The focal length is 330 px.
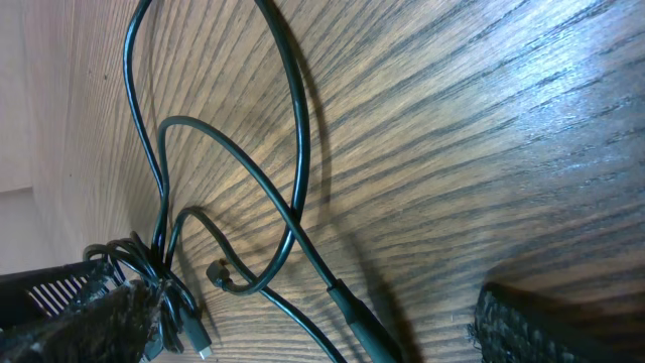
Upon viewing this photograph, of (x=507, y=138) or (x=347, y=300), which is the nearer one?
(x=507, y=138)

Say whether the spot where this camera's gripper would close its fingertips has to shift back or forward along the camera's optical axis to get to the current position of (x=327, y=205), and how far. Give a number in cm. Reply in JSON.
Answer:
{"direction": "forward", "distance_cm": 3.6}

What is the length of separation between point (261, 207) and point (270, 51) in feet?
0.238

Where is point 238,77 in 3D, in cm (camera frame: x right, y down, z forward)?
(-3.7, -4.7, 14.9)

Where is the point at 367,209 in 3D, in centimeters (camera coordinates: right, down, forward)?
(1.7, 1.1, 11.8)

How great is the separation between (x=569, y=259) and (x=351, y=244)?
69 millimetres

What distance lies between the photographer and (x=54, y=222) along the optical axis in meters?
0.726

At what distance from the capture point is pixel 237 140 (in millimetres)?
162

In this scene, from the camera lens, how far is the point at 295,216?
12.2 centimetres

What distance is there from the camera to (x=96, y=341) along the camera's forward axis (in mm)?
69

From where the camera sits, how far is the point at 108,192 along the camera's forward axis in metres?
0.352

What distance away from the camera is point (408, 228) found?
108mm

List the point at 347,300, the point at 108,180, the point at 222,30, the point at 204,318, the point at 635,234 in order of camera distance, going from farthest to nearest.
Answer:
1. the point at 108,180
2. the point at 204,318
3. the point at 222,30
4. the point at 347,300
5. the point at 635,234

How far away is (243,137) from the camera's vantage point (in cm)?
15.8

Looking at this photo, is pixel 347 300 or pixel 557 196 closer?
pixel 557 196

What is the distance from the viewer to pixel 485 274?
95 millimetres

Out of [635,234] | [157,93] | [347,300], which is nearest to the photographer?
[635,234]

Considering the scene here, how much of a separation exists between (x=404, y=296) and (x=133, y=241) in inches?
8.57

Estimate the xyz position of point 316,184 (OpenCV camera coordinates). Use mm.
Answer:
(-1, 2, 132)

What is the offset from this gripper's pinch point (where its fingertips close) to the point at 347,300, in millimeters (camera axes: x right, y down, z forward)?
(10, 7, 17)

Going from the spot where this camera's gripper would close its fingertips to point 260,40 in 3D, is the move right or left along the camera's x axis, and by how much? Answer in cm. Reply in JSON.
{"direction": "left", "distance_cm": 2.4}

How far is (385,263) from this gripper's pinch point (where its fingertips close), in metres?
0.034

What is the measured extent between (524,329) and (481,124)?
0.050 meters

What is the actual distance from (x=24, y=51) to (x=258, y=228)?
0.547m

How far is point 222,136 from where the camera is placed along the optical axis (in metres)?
0.149

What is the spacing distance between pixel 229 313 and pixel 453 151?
188mm

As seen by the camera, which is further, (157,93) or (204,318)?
(204,318)
